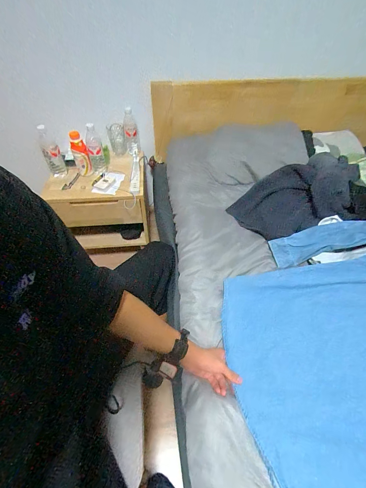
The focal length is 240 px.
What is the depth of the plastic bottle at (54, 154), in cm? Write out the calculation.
Edge pixels: (39, 125), (62, 176)
Real span ≈ 24.0 cm
Apparent span = √((62 − 39)² + (176 − 125)²) = 56 px
Depth = focal length × real span ÷ apparent span = 240 × 24.0 ÷ 56 = 102.9 cm
